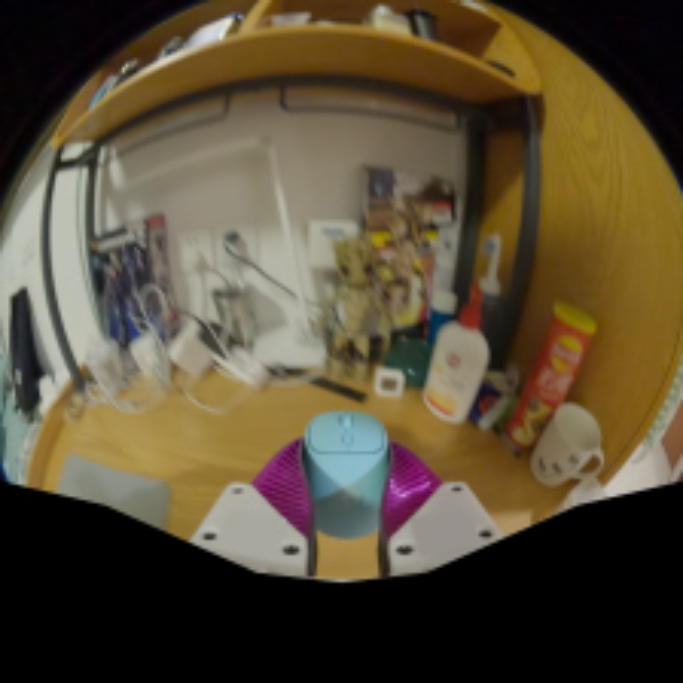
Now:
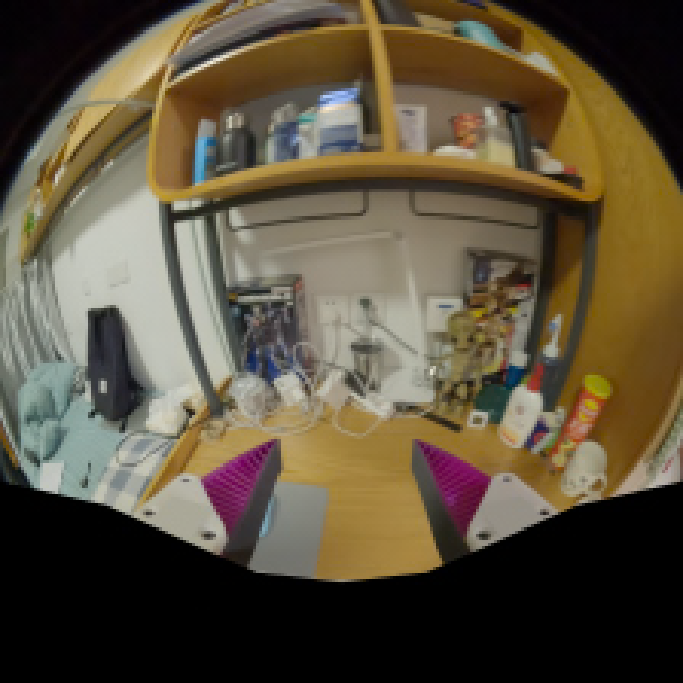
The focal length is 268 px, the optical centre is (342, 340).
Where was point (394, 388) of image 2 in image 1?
[272, 348]
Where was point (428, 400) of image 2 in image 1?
[316, 361]
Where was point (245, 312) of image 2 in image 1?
[103, 262]
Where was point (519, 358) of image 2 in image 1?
[445, 300]
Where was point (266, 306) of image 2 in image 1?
[121, 250]
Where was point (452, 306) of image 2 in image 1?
[343, 231]
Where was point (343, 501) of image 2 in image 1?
[186, 505]
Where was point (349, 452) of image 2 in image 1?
[201, 434]
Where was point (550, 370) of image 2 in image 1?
[491, 311]
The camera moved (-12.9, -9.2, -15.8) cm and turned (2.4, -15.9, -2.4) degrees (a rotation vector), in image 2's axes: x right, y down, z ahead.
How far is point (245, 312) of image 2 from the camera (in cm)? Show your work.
In image 1: (103, 262)
Lens distortion: too large to triangulate
Estimated depth ~ 64.9 cm
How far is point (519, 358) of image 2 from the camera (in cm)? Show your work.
In image 1: (445, 300)
Lens distortion: too large to triangulate
Estimated depth ~ 56.6 cm
